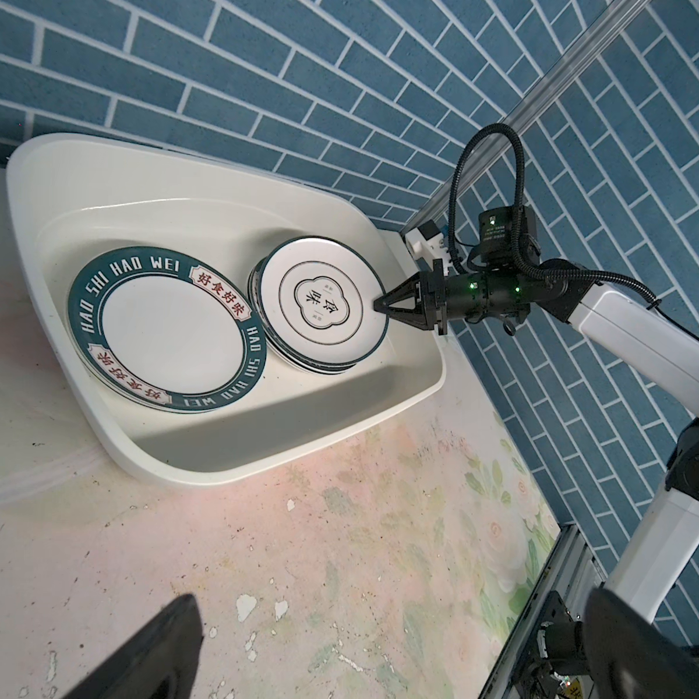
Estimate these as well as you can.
Operator: How much do the fingers need to go left or right to get in line with the plate at (167, 328)? Use centimetres. No need to be exact.
Robot: left by 23
Operator: What's the distance to the plate at (167, 328) from the camera position? Use centimetres. No need to be exact. Leave out the unit.
Robot: 39
